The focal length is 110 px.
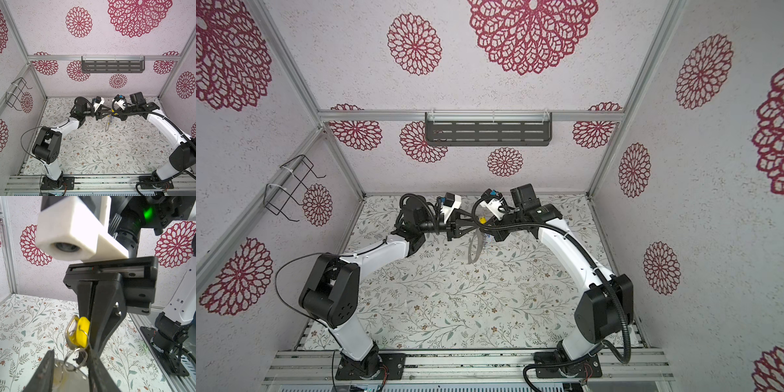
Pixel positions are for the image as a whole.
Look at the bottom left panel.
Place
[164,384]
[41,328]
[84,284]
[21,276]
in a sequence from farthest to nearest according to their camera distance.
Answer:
[21,276] → [41,328] → [164,384] → [84,284]

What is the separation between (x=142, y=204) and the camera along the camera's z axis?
16.8cm

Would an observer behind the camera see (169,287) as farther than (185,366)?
Yes

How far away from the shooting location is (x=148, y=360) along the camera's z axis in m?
0.454

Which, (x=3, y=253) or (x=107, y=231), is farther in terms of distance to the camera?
(x=3, y=253)

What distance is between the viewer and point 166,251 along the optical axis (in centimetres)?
69.3

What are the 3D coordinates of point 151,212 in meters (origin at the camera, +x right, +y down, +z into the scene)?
(0.068, -0.104, 0.170)

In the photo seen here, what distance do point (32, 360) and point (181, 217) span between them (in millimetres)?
463

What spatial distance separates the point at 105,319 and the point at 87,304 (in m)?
0.022

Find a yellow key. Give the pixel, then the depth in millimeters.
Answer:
(81, 331), 93 millimeters

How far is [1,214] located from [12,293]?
1.399 feet

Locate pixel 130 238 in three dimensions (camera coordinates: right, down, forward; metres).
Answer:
(0.040, -0.068, 0.158)

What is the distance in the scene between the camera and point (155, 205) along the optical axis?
0.535 feet

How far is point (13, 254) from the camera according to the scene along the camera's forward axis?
1.828 ft

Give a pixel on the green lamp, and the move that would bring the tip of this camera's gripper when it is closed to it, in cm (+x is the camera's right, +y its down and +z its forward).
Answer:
(147, 212), offset (9.0, -15.6, 8.1)

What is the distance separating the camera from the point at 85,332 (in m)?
0.096

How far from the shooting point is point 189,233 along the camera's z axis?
2.183 feet

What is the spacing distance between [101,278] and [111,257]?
0.073 ft

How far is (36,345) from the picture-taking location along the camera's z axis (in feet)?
1.190
